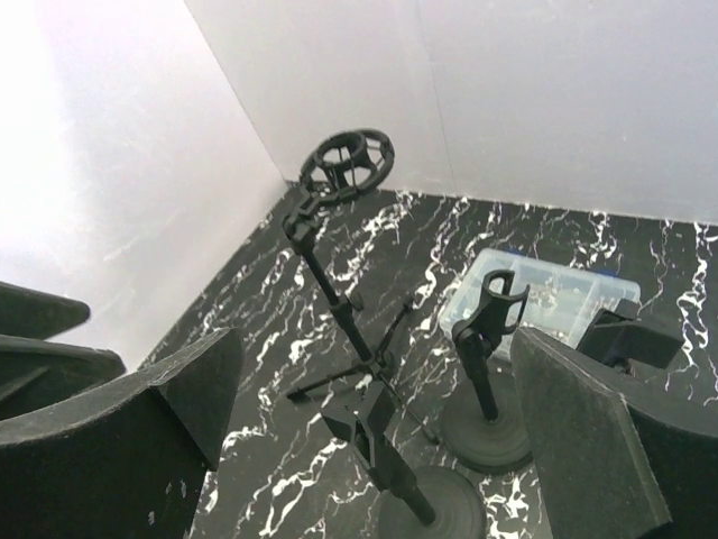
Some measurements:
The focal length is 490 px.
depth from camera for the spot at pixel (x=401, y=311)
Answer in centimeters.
Approximately 67.5 cm

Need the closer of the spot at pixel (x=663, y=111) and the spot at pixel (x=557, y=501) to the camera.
The spot at pixel (x=557, y=501)

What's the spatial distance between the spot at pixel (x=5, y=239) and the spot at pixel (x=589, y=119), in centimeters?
Approximately 77.7 cm

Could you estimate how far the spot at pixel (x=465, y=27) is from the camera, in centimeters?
Approximately 59.8 cm

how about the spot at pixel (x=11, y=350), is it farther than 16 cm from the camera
Yes

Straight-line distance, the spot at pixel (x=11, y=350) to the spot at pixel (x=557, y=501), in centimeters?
Approximately 23.3 cm

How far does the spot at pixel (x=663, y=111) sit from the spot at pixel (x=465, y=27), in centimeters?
Approximately 25.6 cm

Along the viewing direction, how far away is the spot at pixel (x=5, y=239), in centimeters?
Approximately 66.2 cm

